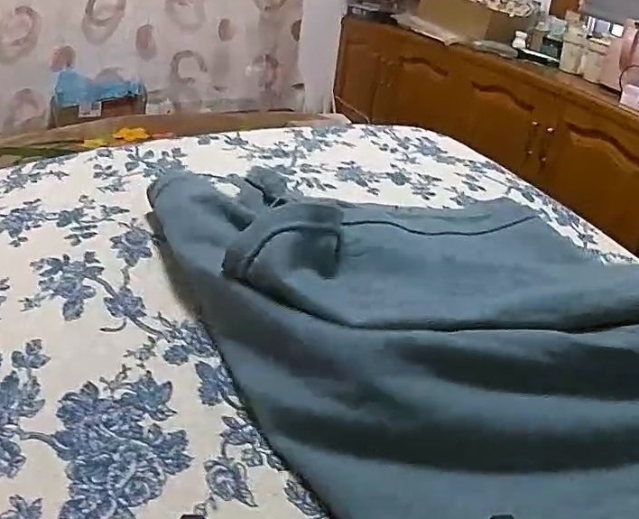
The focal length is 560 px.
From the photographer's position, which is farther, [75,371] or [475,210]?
[475,210]

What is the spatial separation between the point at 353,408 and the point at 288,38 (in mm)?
2156

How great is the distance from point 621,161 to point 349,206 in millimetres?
1160

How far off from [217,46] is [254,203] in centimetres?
191.8

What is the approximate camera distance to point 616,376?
0.157 meters

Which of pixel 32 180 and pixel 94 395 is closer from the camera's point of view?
pixel 94 395

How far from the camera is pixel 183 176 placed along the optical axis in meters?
0.310

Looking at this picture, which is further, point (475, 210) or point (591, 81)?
point (591, 81)

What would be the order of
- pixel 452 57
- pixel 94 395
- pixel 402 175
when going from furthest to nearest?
pixel 452 57 → pixel 402 175 → pixel 94 395

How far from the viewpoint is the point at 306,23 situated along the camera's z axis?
84.93 inches

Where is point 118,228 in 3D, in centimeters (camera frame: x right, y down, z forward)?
(-11.2, -2.1, 29.7)

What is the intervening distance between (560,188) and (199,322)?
1388 mm

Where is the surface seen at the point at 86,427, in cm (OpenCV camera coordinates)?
(-8.2, 5.5, 17.5)

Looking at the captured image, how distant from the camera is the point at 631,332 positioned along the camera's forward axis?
156 mm

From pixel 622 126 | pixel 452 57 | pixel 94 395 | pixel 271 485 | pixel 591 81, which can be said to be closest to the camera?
pixel 271 485

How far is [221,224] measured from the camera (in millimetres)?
271

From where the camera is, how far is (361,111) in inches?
87.77

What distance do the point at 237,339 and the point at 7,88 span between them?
1.985 meters

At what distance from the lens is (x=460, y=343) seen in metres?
0.169

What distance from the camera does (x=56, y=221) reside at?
301mm

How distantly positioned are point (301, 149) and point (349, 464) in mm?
309

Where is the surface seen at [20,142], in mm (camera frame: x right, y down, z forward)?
(-736, -328, 1225)

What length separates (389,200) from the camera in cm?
36.3
